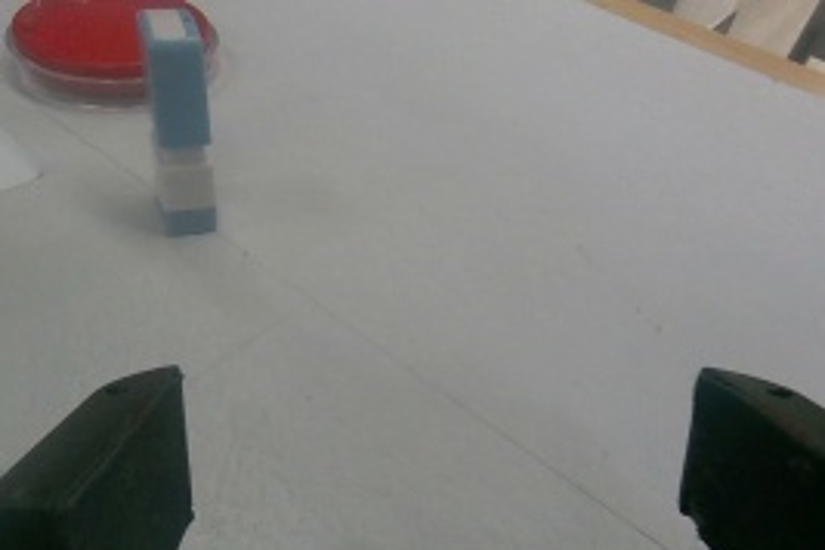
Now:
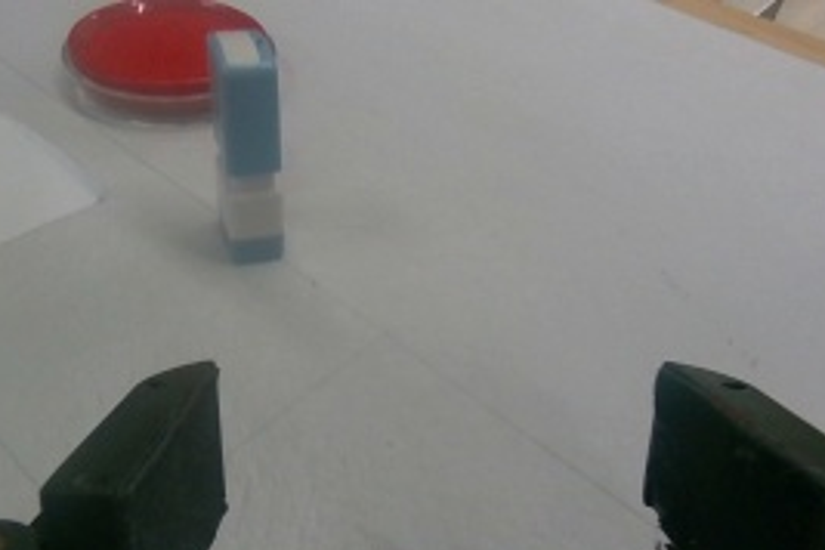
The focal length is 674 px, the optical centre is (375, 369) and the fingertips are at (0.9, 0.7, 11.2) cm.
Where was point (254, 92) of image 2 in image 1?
[181, 66]
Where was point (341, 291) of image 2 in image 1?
[271, 262]
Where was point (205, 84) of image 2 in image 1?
[145, 67]
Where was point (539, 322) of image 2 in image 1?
[463, 294]
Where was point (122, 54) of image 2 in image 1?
[63, 37]
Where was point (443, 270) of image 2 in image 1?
[371, 244]
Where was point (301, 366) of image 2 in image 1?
[229, 329]
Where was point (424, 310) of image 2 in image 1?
[351, 280]
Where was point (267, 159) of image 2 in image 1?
[196, 131]
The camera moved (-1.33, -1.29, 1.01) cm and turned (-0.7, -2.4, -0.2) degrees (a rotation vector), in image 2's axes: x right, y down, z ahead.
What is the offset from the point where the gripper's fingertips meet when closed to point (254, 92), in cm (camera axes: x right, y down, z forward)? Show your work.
In image 1: (181, 66)
Lens distortion: small
Corrected for the turn = (181, 66) rotated by (0.7, 2.4, 0.2) degrees = (211, 59)
Disparity in x = 211 - 254 = -43 px
Pixels from centre = 211 - 375 = -164 px
Depth = (focal length * move right - pixels from centre * move ahead) / disparity = (674 * (-1.33) - (-164) * 1.01) / (-43) = (-896.42 - (-165.64)) / (-43) = -730.78 / (-43) = 17.0 cm
Right of the camera = (x - centre x) * depth / focal length = (254 - 375) * 17.0 / 674 = -3.1 cm
Down from the camera = (y - centre y) * depth / focal length = (92 - 369) * 17.0 / 674 = -7.0 cm
Offset = (right, down, depth) - fingertips = (-3.1, -7.0, 17.0) - (0.9, 0.7, 11.2) = (-4.0, -7.7, 5.8) cm
Would the fingertips close on that exact spot? no
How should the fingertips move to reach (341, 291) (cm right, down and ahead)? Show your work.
In image 1: (271, 262)
Lens distortion: small
Corrected for the turn = (271, 262) rotated by (0.7, 2.4, 0.2) degrees = (300, 254)
Disparity in x = 300 - 341 = -41 px
Pixels from centre = 300 - 375 = -75 px
Depth = (focal length * move right - pixels from centre * move ahead) / disparity = (674 * (-1.33) - (-75) * 1.01) / (-41) = (-896.42 - (-75.75)) / (-41) = -820.67 / (-41) = 20.0 cm
Right of the camera = (x - centre x) * depth / focal length = (341 - 375) * 20.0 / 674 = -1.0 cm
Down from the camera = (y - centre y) * depth / focal length = (291 - 369) * 20.0 / 674 = -2.3 cm
Offset = (right, down, depth) - fingertips = (-1.0, -2.3, 20.0) - (0.9, 0.7, 11.2) = (-1.9, -3.0, 8.8) cm
Would the fingertips close on that exact spot? no
